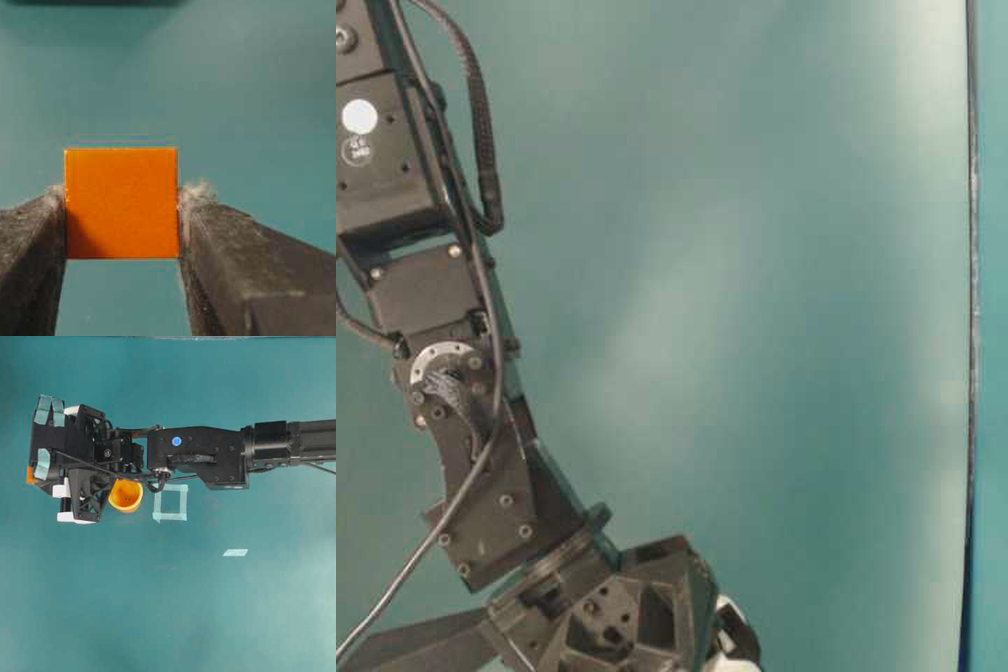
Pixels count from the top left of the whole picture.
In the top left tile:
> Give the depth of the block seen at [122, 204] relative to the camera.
146 mm
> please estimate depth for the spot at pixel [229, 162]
321 mm
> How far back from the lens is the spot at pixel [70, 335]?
278 mm
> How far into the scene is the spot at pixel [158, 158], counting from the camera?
146 mm
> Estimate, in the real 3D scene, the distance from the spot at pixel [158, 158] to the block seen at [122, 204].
12 mm
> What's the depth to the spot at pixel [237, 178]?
318 mm
